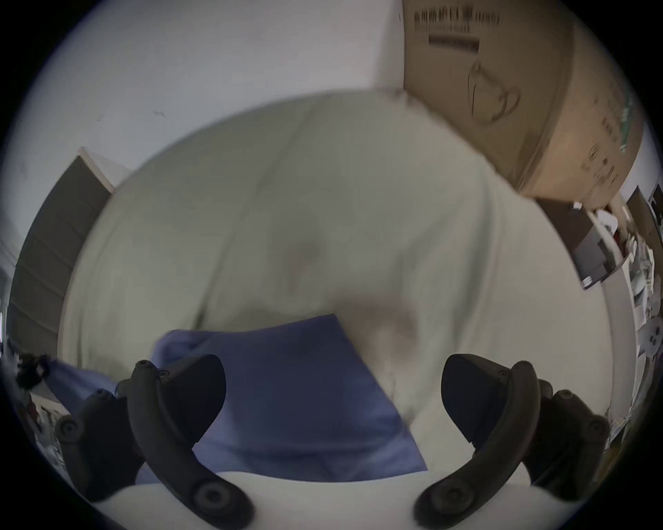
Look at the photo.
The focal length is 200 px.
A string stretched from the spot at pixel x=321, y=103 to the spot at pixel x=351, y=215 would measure 0.427 metres.
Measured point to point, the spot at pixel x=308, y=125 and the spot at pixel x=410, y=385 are 0.420 metres apart.
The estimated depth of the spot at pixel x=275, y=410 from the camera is 0.109 metres.
